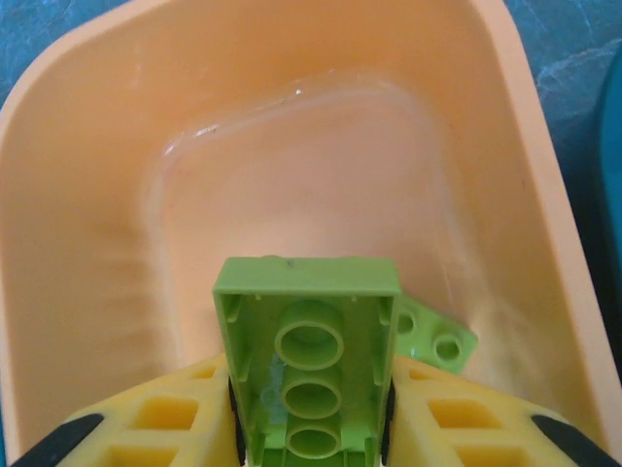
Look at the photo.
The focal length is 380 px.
The orange tub at (86, 196) is at a depth of 15.1 centimeters.
Checking the lime held brick at (306, 359) against the spot at pixel (233, 145), the one with less depth is the lime held brick at (306, 359).
The depth of the spot at pixel (553, 19) is 13.9 centimeters.
